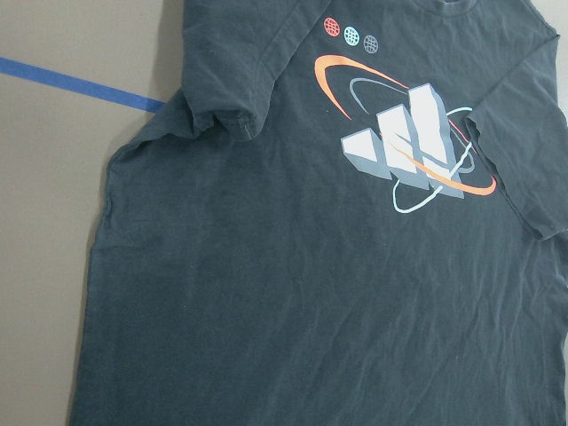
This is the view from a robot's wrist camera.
How far away does the point at (435, 287) sit from the point where this was shot (centimeters)? Roughly is fine. Don't use digits.
Answer:
forty-two centimetres
As seen in the photo, which lies farther from the camera: the point at (453, 81) or the point at (208, 196)?
Answer:
the point at (453, 81)
How far does the point at (208, 196) sit from the point at (101, 84) (centimeters)? Roughly is fine. Don't use digits.
Answer:
eleven centimetres
I'd like to know which is nearer the camera: the point at (542, 252) or the point at (101, 84).
Answer:
the point at (101, 84)
Next, the distance between the point at (220, 128) and the point at (453, 81). I need it in centimeters. Roughly is fine. Don't use digits.
Answer:
twenty-eight centimetres
how far away is the point at (220, 128) from the camera in this shot
I need it in centimeters. Roughly is fine. Don't use digits.
Answer:
thirty-two centimetres
